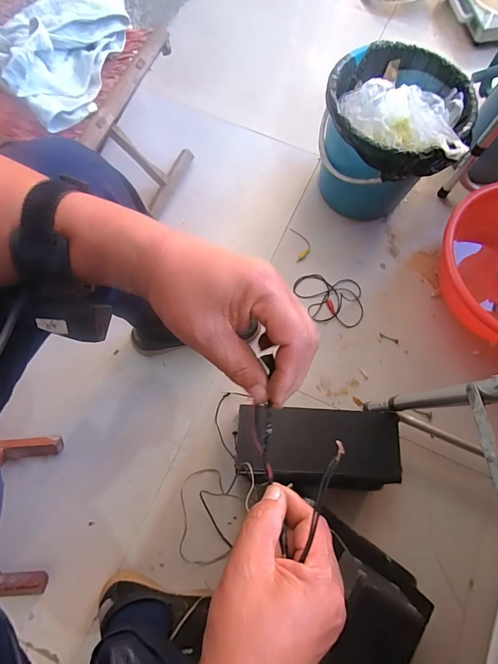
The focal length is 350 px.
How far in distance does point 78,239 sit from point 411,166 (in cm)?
60.2

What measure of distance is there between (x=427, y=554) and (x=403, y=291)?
1.782ft

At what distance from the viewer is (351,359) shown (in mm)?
757

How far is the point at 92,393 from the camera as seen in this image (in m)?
0.738

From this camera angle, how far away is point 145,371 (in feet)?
2.467

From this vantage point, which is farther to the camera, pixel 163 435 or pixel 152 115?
pixel 152 115

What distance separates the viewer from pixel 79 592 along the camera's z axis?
0.626 meters

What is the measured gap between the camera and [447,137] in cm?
60.5

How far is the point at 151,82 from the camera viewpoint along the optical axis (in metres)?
1.015

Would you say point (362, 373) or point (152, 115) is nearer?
point (362, 373)

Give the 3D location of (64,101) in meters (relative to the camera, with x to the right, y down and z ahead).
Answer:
(-0.288, -0.359, 0.543)

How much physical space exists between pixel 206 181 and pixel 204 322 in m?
0.795

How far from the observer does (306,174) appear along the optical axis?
0.875 m

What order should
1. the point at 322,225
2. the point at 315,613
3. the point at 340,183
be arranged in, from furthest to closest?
the point at 322,225
the point at 340,183
the point at 315,613

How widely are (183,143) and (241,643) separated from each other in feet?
3.340

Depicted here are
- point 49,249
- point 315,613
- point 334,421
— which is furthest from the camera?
point 334,421

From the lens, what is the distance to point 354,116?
2.168ft

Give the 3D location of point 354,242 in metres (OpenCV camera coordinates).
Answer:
(0.255, -0.217, 0.843)

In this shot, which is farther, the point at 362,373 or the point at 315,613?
the point at 362,373

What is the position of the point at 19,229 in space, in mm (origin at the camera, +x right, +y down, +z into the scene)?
(-150, -67, 228)

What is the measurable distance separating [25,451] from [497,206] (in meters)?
1.095

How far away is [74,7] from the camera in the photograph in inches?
22.58

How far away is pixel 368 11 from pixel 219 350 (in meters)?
1.279
